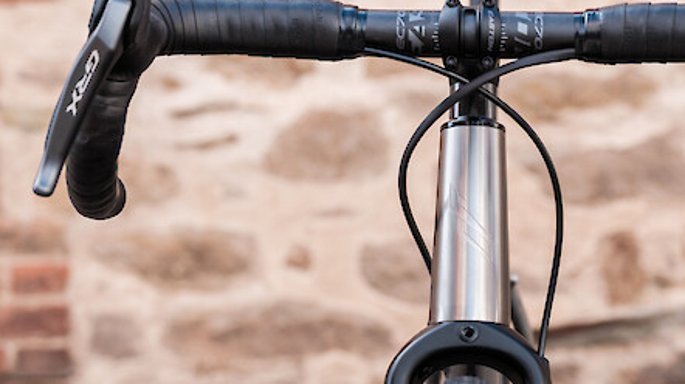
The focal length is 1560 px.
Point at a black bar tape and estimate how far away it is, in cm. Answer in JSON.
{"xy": [258, 27], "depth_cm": 103.8}
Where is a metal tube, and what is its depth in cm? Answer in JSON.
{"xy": [471, 226], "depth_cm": 100.9}
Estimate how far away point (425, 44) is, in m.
1.036
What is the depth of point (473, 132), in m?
1.036
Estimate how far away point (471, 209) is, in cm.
101.4
